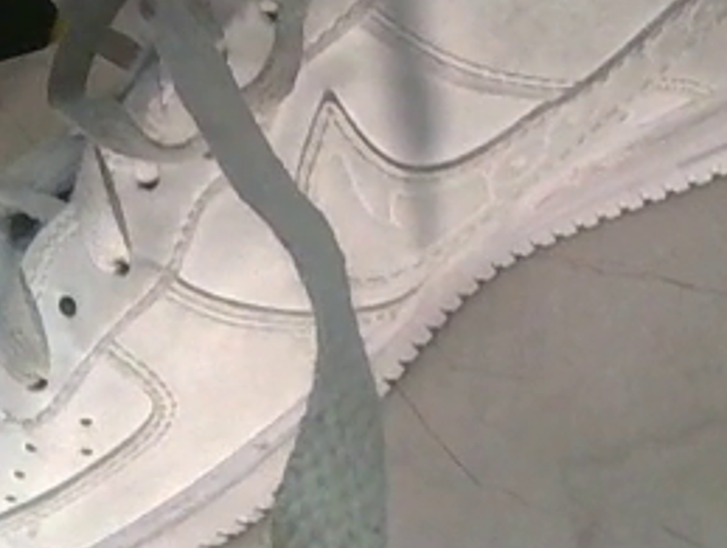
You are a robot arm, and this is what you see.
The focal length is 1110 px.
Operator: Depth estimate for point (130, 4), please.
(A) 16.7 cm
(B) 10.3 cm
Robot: (A) 16.7 cm
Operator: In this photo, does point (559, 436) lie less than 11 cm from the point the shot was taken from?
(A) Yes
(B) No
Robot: (B) No
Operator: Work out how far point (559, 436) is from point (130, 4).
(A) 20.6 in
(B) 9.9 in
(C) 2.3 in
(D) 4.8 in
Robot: (D) 4.8 in
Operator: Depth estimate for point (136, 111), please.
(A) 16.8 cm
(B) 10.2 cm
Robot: (A) 16.8 cm
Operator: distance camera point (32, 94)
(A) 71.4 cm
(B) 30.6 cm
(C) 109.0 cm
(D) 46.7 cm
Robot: (B) 30.6 cm
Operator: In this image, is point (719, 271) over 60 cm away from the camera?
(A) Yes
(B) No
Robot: (B) No
